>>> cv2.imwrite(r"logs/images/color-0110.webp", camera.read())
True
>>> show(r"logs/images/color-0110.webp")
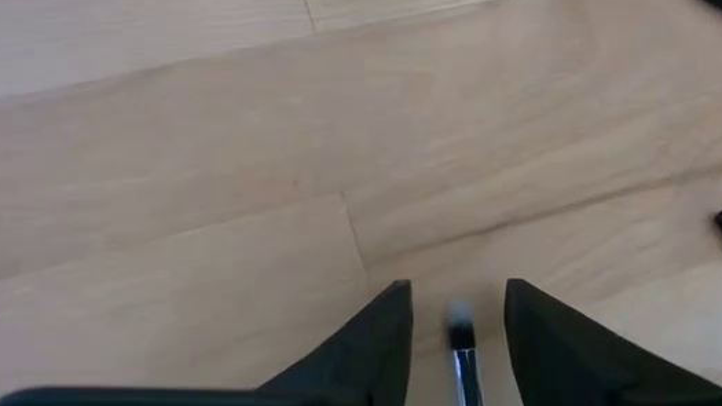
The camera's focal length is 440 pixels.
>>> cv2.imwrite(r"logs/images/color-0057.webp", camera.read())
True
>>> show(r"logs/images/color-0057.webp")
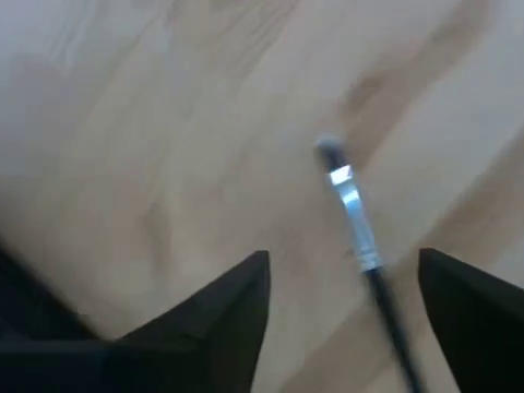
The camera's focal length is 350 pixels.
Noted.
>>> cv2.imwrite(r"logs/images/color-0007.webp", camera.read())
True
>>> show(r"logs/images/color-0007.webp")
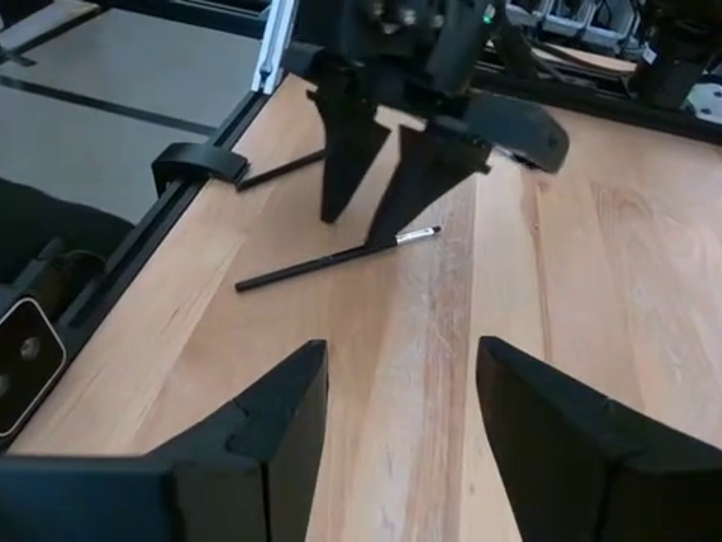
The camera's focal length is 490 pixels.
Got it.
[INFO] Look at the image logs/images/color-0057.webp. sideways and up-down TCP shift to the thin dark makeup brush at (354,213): Right 0.8 cm and up 0.3 cm
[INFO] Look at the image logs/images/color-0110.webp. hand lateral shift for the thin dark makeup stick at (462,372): Right 0.2 cm
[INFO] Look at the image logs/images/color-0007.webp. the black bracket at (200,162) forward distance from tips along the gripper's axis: 24.7 cm
